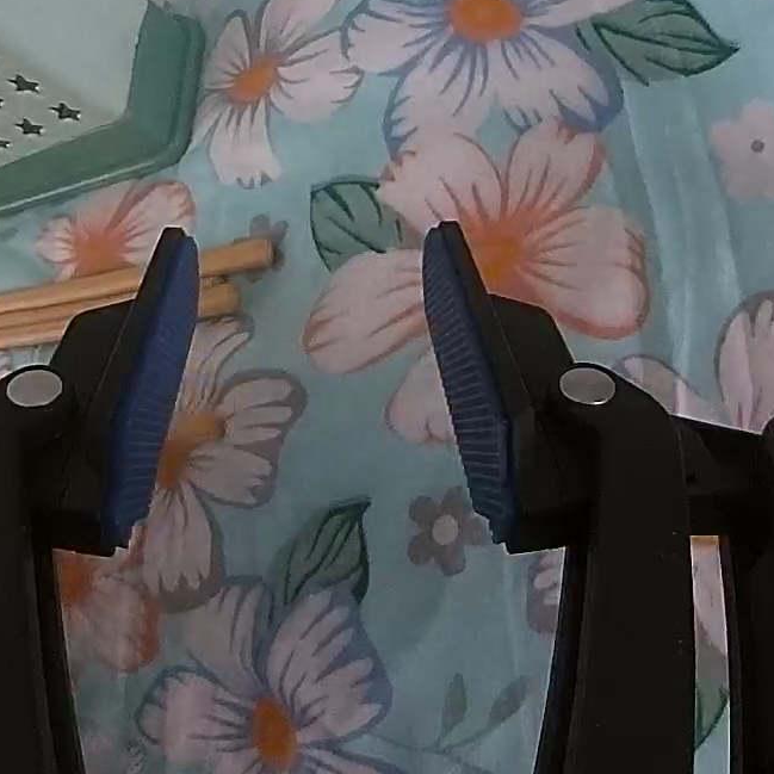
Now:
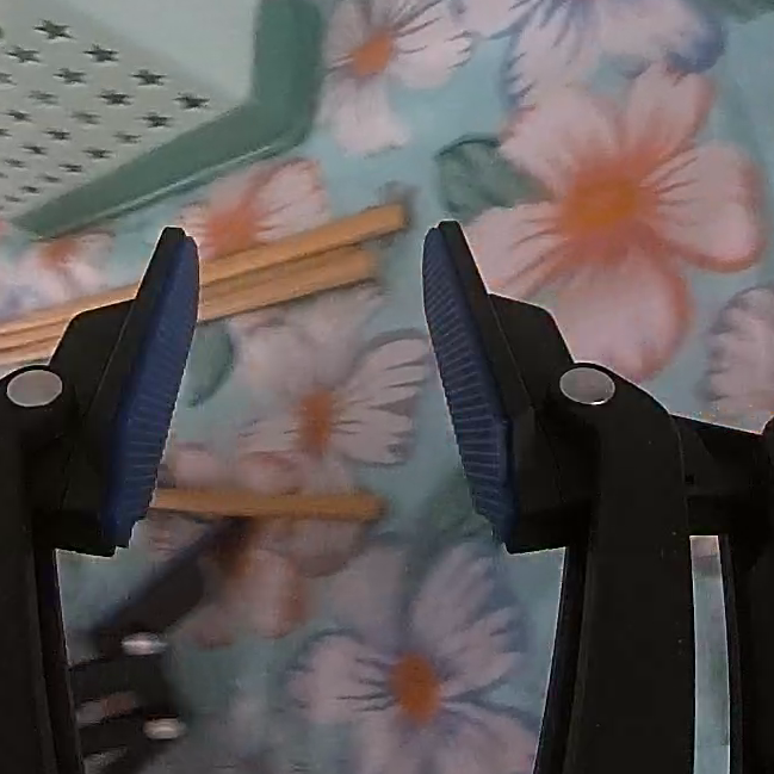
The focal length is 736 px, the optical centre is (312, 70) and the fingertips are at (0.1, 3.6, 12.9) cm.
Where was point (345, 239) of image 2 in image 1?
[212, 270]
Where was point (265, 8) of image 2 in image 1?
[150, 23]
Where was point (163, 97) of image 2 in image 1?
[38, 105]
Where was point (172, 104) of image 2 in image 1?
[46, 113]
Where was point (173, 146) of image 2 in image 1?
[43, 156]
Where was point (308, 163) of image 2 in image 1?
[180, 187]
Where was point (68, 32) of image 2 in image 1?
out of view
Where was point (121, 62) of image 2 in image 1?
out of view
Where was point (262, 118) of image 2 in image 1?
[137, 136]
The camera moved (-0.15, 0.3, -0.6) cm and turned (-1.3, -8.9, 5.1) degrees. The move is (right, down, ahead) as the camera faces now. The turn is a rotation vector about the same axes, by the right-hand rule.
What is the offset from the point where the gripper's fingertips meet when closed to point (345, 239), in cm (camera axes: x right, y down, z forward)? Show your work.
Match in image 1: (212, 270)
Lens distortion: too large to triangulate
Depth ≈ 18.5 cm
Right of the camera = (x − centre x) × depth / focal length = (345 − 312) × 18.5 / 736 = 0.8 cm
Down from the camera = (y − centre y) × depth / focal length = (239 − 70) × 18.5 / 736 = 4.2 cm
Offset = (right, down, depth) − fingertips = (0.8, 4.2, 18.5) − (0.1, 3.6, 12.9) = (0.7, 0.6, 5.6) cm
If I closed now, would that point be between the fingertips? no
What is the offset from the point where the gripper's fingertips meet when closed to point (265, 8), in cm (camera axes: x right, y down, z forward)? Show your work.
Match in image 1: (150, 23)
Lens distortion: small
Without the rotation = (150, 23) rotated by (1.3, 8.9, -5.1) degrees = (262, 17)
Shift in y = 17 − 8 = 9 px, too small to triangulate
Depth ≈ 23.6 cm
Right of the camera = (x − centre x) × depth / focal length = (265 − 312) × 23.6 / 736 = -1.5 cm
Down from the camera = (y − centre y) × depth / focal length = (8 − 70) × 23.6 / 736 = -2.0 cm
Offset = (right, down, depth) − fingertips = (-1.5, -2.0, 23.6) − (0.1, 3.6, 12.9) = (-1.6, -5.6, 10.7) cm
If I closed now, would that point be between the fingertips? no
